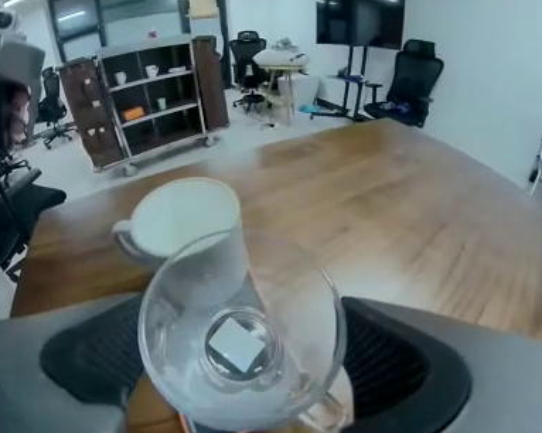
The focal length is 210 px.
Seen from the camera, the white mug at <191, 228> lies at a depth of 0.13 meters.
The image puts pixel <84, 156> at a depth of 1.82 meters.
In the depth comparison of pixel <197, 152> and pixel <268, 30>, the closer one is pixel <197, 152>.
